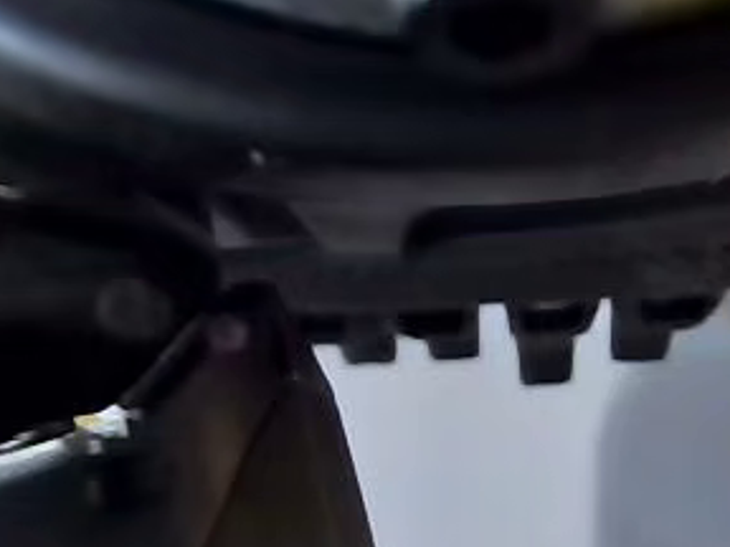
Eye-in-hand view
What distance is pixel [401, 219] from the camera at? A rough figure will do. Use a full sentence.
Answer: From where the picture was taken, pixel [401, 219] is about 7 centimetres away.
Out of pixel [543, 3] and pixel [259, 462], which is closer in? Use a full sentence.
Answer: Between pixel [259, 462] and pixel [543, 3], the nearer to the camera turns out to be pixel [543, 3].
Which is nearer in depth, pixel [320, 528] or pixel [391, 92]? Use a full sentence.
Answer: Of the two, pixel [320, 528] and pixel [391, 92], the one nearest the camera is pixel [391, 92].
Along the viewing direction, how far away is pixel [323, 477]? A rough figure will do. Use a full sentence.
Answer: The photo places pixel [323, 477] at a depth of 8 centimetres.
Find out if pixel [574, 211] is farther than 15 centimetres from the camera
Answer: No.
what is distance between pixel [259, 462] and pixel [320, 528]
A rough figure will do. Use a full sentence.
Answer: Pixel [320, 528] lies at a distance from pixel [259, 462] of about 1 centimetre.
